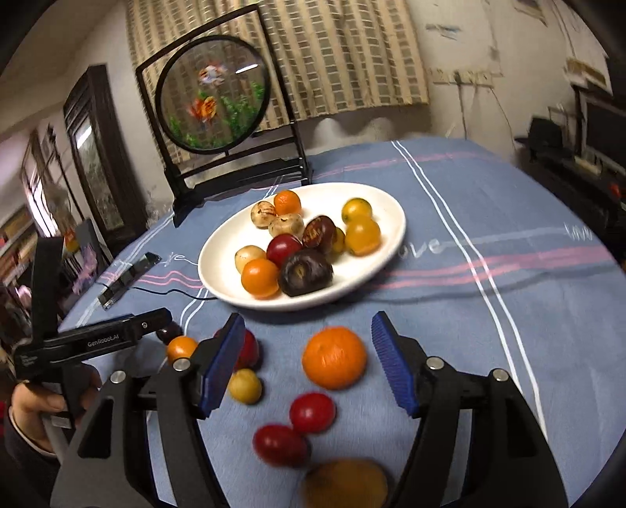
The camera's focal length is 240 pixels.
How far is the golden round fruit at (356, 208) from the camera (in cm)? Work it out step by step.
True size ≈ 3.6 cm
Edges: (341, 213), (370, 205)
Apparent size = sqrt((370 - 341)^2 + (213 - 205)^2) = 30 px
Depth = focal length * true size / apparent size = 240 * 3.6 / 30 = 28.8 cm
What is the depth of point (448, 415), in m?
0.048
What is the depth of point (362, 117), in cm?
96.0
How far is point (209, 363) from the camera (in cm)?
7.5
